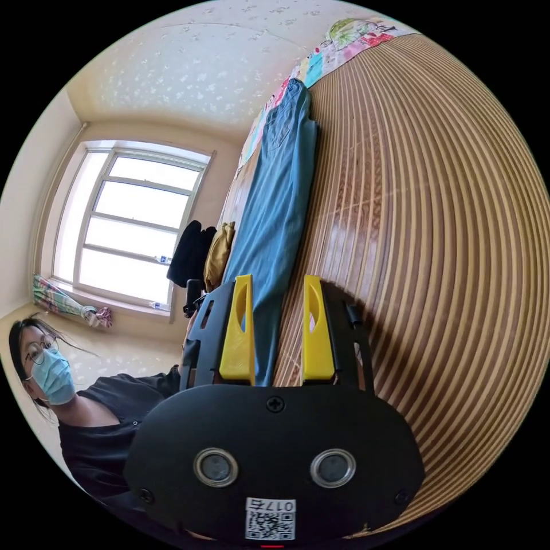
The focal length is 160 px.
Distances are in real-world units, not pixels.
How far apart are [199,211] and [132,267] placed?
3.012ft

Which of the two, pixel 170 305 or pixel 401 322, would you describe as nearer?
pixel 401 322

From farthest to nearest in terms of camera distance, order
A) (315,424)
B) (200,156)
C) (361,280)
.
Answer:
(200,156) > (361,280) > (315,424)

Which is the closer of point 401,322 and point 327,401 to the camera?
point 327,401

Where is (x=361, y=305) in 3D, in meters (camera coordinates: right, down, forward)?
(0.056, 0.015, 0.096)

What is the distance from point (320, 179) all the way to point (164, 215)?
176.6 cm

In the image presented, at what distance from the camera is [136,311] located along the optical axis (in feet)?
3.866

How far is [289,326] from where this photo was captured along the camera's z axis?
0.159 metres

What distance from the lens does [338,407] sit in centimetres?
4.2

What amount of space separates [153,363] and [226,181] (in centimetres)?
175.7

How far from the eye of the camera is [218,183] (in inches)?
51.51

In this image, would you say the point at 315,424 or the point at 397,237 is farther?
the point at 397,237

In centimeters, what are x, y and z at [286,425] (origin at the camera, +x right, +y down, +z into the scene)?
(0.3, 4.5, 3.8)

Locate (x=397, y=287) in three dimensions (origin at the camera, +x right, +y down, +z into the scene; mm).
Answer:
(69, 3, 76)

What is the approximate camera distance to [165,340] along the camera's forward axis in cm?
132.4

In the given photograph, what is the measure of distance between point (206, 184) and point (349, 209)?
1.616 metres

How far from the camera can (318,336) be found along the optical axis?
0.245 feet

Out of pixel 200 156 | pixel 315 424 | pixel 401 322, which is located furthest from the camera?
pixel 200 156

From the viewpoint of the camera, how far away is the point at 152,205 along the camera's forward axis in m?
1.258

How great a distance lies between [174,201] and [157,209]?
0.200 meters

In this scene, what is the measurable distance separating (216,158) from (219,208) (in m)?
0.559

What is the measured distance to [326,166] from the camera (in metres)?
0.143

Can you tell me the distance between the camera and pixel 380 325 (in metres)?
0.082
